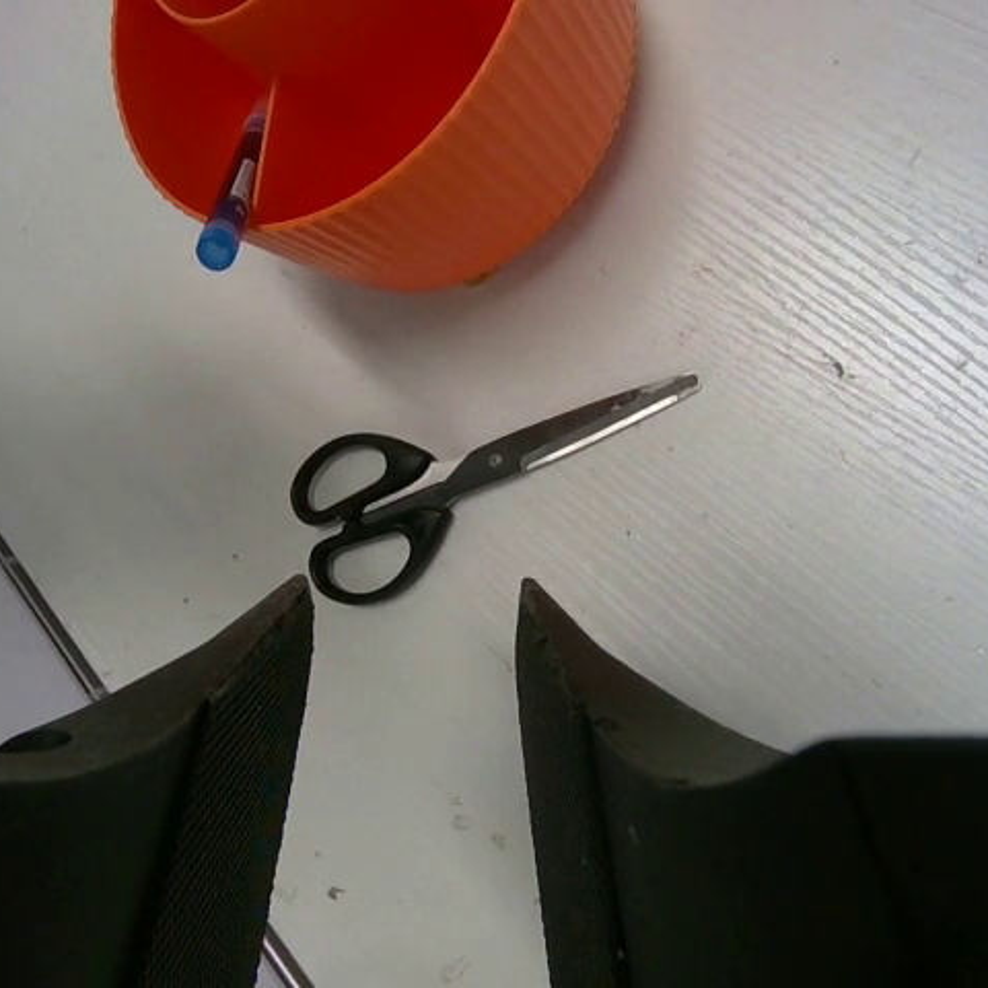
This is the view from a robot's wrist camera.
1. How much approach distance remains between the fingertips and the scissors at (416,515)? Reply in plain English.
For the fingertips to be even with the scissors at (416,515), the arm must advance 4.0 in.
